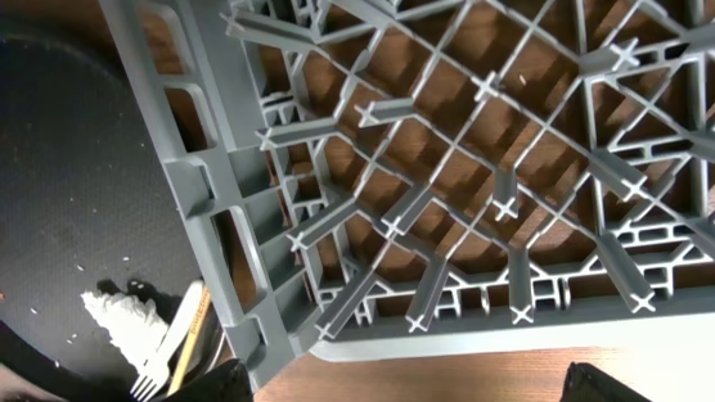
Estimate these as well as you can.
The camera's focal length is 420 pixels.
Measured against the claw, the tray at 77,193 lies left.
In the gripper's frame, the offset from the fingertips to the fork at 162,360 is 23.4cm left, 20.5cm down and 23.2cm forward.
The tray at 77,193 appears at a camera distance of 36.4cm.
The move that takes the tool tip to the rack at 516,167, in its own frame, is 6.4cm right, 0.1cm up and 17.3cm forward.
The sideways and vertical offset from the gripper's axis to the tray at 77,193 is 29.3cm left and 5.1cm down.
